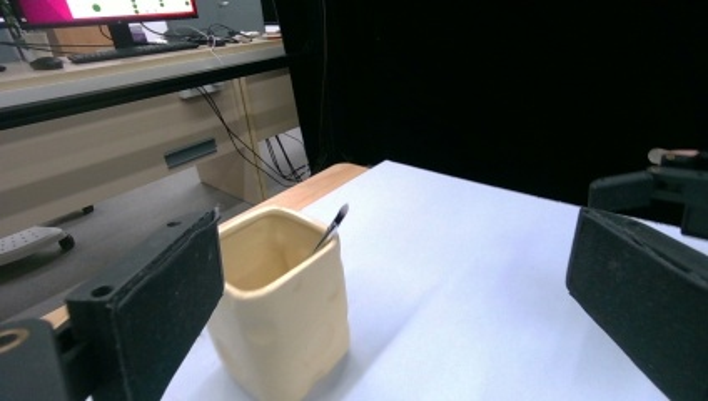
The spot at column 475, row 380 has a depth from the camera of 25.7 centimeters.
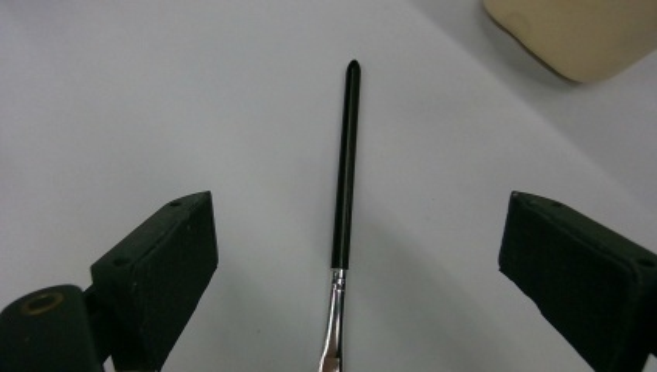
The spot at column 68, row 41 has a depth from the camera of 17.5 centimeters.
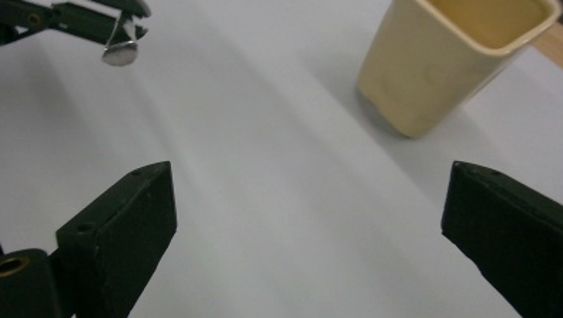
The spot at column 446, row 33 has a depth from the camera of 18.0 centimeters.
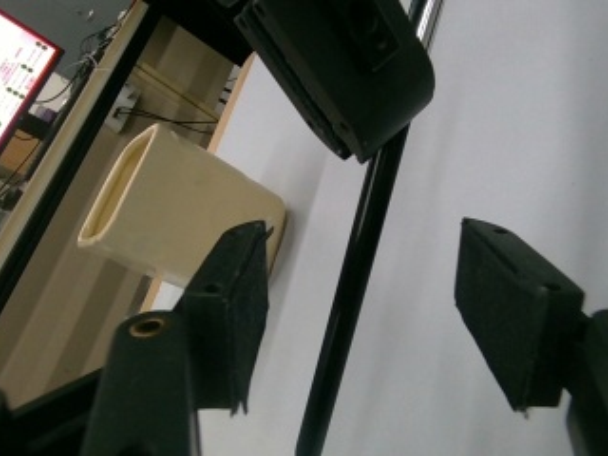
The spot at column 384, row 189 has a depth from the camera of 9.9 centimeters.
